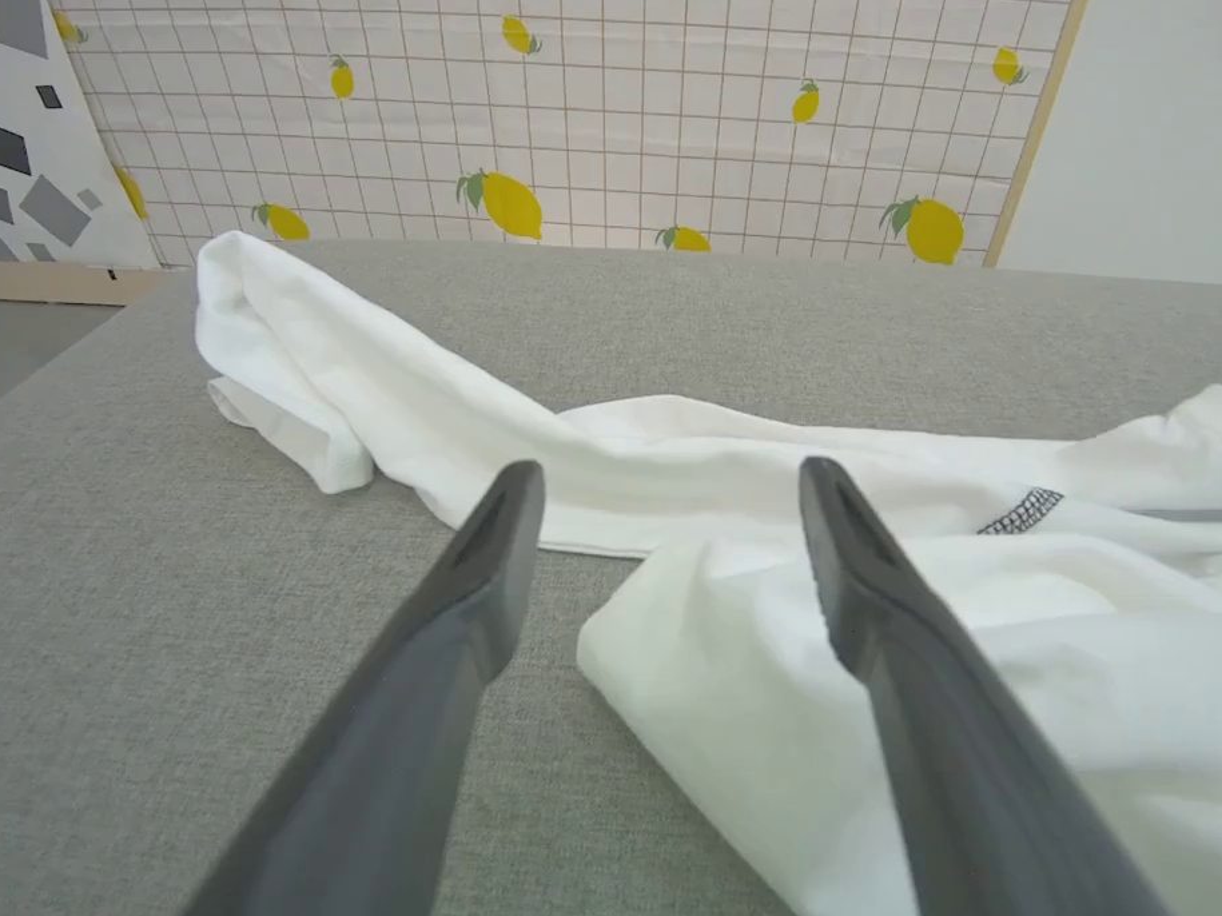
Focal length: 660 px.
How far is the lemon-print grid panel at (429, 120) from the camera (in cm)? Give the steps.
Physical size ≈ 125.3 cm
Edges: (96, 120), (1037, 120)
Size in the image = 1037 − 96 = 941 px
Depth = focal length × physical size ÷ size in the image = 660 × 125.3 ÷ 941 = 87.9 cm
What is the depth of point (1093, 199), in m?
1.021
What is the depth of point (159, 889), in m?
0.144
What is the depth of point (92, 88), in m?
0.854
